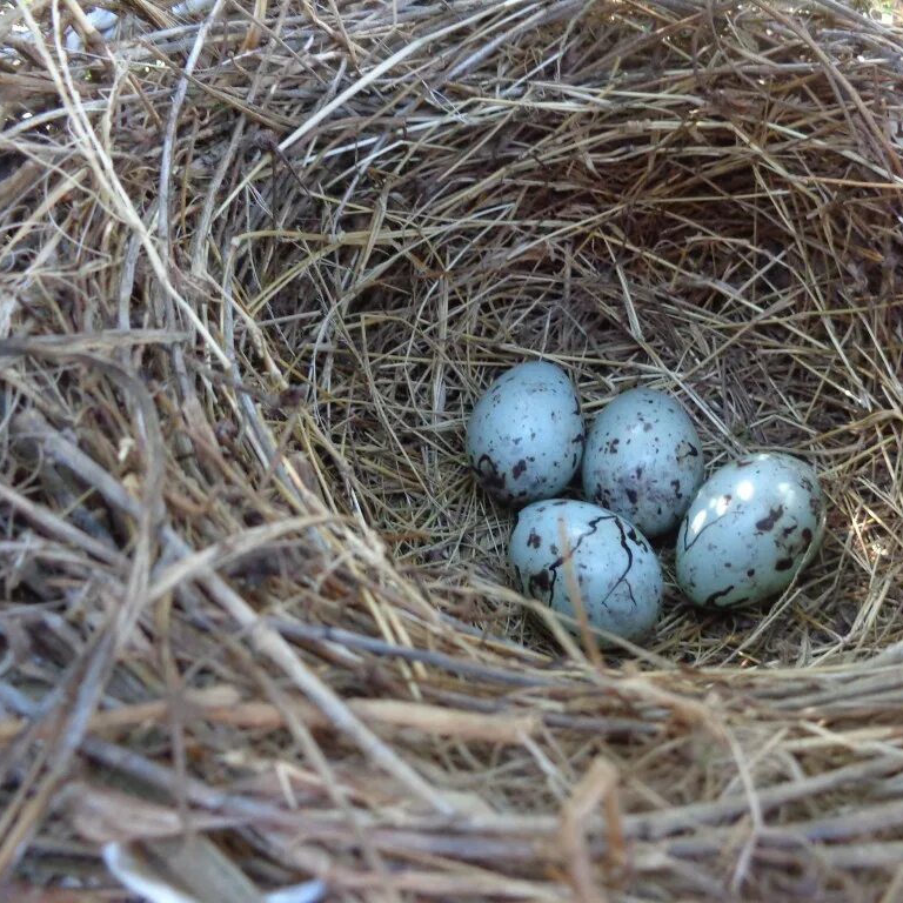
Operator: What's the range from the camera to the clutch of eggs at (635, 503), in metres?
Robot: It's roughly 0.235 metres from the lens.
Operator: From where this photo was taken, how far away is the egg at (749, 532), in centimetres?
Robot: That's 22.1 centimetres.
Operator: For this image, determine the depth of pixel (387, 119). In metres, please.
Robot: Somewhere near 0.235 metres.
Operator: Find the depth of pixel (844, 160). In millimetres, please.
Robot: I'd estimate 238 millimetres.
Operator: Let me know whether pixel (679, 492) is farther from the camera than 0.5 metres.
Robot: No.
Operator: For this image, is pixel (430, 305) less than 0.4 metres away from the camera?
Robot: Yes.
